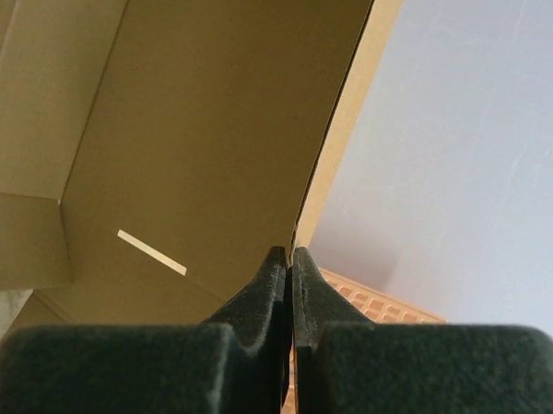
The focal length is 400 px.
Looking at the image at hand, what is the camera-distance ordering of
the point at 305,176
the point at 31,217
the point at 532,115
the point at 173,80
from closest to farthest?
the point at 305,176
the point at 173,80
the point at 31,217
the point at 532,115

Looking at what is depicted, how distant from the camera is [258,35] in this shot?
201mm

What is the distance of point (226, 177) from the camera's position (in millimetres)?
202

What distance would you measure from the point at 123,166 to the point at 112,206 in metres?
0.025

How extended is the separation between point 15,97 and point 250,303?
0.704ft

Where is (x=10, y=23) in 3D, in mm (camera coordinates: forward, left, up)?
(214, 139, 97)

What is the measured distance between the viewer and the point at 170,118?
0.226 m

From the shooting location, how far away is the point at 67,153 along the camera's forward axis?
0.263 m

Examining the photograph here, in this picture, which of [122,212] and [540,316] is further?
[540,316]

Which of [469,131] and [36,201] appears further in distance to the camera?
[469,131]

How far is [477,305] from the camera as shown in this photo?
0.504 meters

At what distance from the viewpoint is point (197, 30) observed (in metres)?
0.221

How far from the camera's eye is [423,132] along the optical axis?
470 millimetres

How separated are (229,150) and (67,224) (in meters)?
0.132

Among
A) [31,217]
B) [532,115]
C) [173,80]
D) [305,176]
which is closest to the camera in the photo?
[305,176]

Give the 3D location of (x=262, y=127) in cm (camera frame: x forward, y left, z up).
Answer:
(19.4, 0.7, 3.8)

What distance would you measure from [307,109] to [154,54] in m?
0.113

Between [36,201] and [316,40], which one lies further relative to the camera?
[36,201]

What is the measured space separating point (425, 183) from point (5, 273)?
430 mm

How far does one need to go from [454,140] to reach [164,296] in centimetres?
37.9

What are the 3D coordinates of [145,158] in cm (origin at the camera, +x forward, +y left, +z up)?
(23.3, 7.5, 2.8)

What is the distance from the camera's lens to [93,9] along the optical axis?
0.793ft

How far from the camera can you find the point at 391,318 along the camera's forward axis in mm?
465
